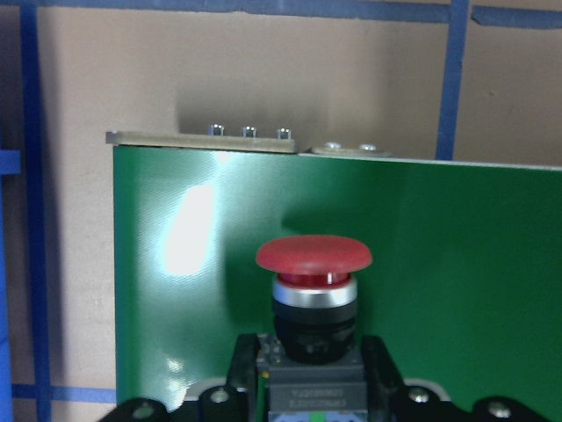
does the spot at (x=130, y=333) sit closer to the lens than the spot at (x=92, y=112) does yes
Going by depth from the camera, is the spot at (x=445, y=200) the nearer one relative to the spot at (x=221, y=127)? yes
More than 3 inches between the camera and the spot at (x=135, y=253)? yes
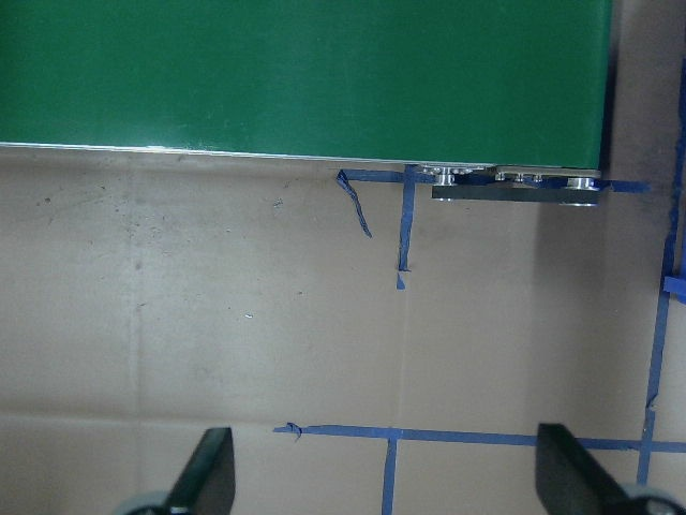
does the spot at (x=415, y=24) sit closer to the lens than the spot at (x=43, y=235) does yes
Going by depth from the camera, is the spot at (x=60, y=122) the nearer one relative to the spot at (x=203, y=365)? yes
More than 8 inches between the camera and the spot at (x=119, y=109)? yes
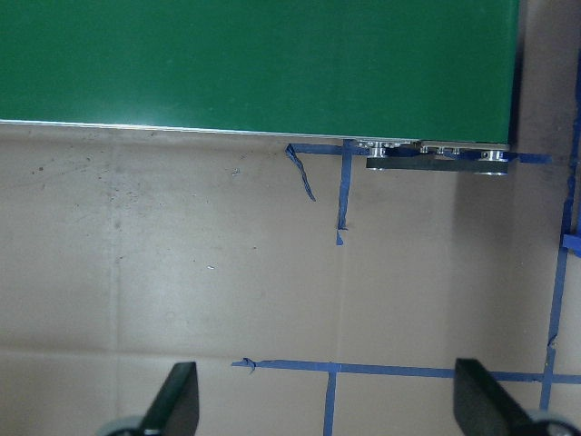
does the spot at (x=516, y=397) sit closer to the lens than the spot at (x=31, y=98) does no
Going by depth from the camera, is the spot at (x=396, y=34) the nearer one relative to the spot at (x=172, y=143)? yes
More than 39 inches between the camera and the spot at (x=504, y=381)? no
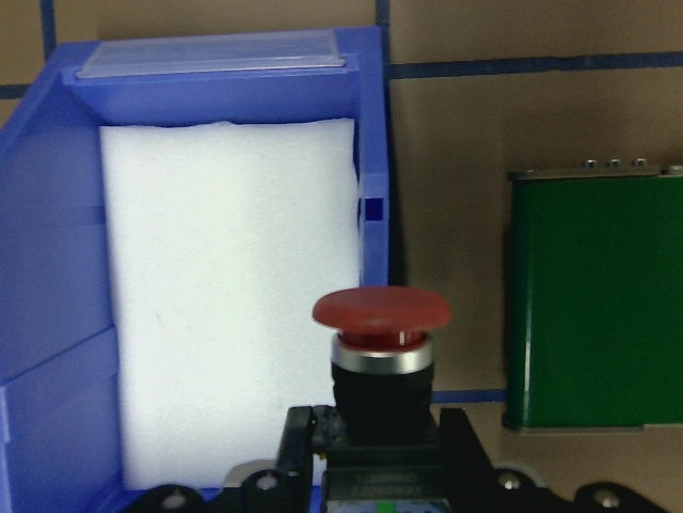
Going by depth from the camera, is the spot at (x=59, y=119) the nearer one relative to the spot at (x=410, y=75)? yes
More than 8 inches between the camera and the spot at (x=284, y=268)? yes
